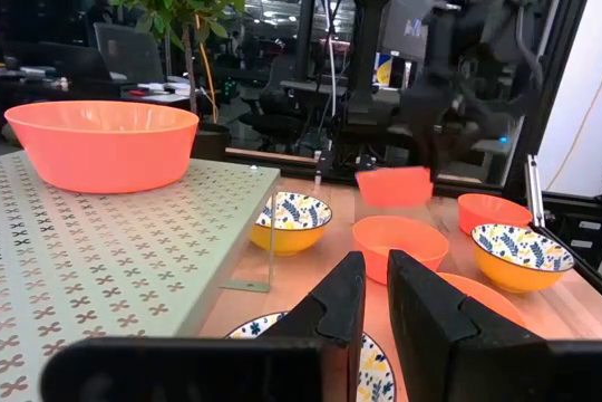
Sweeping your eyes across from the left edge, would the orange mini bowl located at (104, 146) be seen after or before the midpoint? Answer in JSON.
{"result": "before"}
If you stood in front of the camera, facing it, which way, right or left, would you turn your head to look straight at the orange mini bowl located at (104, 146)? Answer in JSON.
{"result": "right"}
